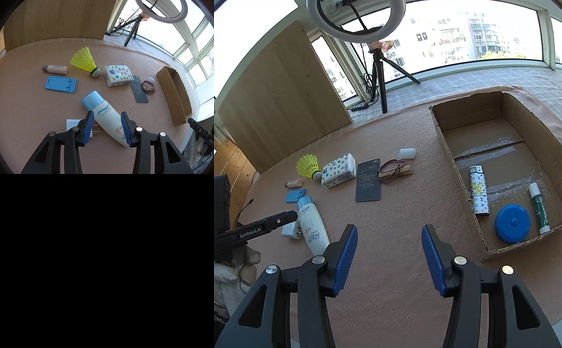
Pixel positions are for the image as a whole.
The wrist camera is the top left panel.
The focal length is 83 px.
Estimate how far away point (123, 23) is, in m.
0.325
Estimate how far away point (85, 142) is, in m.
0.068
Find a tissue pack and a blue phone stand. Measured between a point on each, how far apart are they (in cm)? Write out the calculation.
Tissue pack: at (118, 75), depth ≈ 20.4 cm
Blue phone stand: at (60, 84), depth ≈ 16.8 cm
Difference across the image ≈ 13.9 cm
Depth difference = 20.4 − 16.8 = 3.6 cm
Distance = √(difference across the image² + depth difference²) = √(13.9² + 3.6²) = 14.4 cm
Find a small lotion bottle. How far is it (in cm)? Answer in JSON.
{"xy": [55, 69], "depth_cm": 16.7}
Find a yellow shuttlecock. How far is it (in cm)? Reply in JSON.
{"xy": [85, 62], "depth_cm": 18.1}
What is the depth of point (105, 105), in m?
0.157
